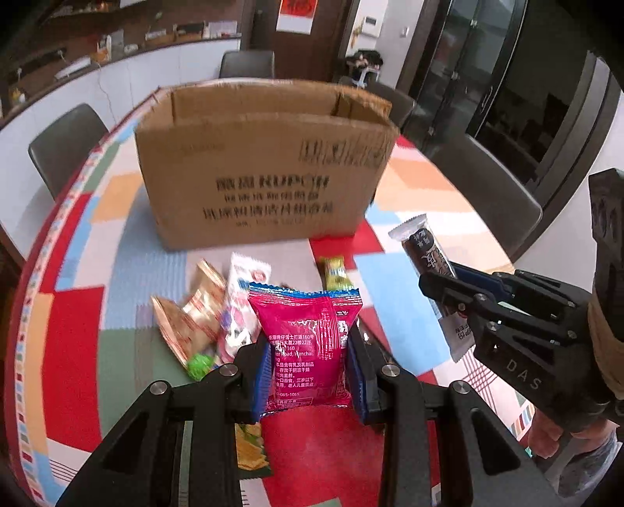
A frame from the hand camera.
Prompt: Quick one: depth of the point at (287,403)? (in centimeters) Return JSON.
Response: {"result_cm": 9.8}

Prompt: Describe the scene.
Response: A table with a colourful patchwork cloth holds an open cardboard box and several small snack packets. A black gripper is in the foreground with a bright pink packet between its jaws, and another black gripper is on the right beside a person's hand. Grey chairs surround the table, with a white counter and a glass-fronted cabinet behind.

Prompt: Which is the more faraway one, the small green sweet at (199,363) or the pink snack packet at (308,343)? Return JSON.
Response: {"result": "small green sweet"}

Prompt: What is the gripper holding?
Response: The near gripper has a bright pink snack packet between its jaws.

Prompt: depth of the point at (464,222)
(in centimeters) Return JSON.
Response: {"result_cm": 38.7}

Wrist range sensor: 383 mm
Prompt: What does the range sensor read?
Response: 383 mm

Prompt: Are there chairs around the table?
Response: Yes, grey ones.

